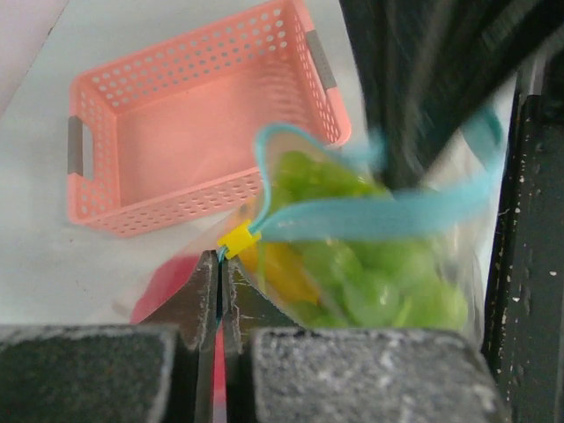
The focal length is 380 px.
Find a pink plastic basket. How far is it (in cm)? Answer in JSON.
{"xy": [175, 105], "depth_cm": 51.9}
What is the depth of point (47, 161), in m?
0.56
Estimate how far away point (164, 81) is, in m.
0.51
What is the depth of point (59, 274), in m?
0.47
